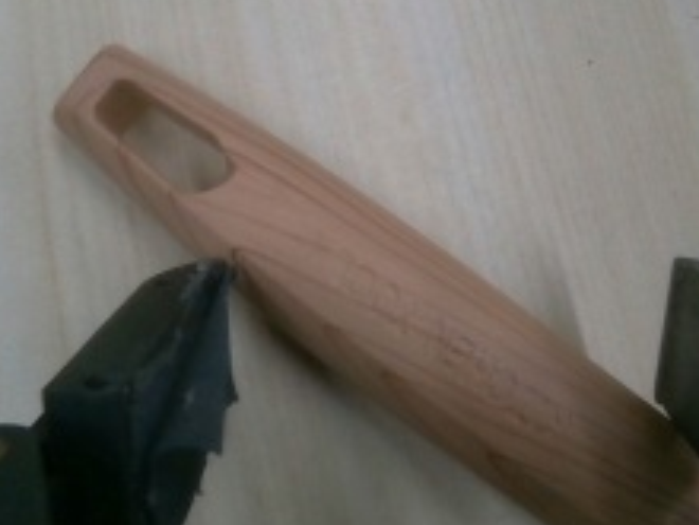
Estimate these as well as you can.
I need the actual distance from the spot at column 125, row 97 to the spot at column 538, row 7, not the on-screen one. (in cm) 7.9
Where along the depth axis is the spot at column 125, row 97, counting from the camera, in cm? 11.6
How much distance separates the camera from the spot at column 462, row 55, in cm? 12.8
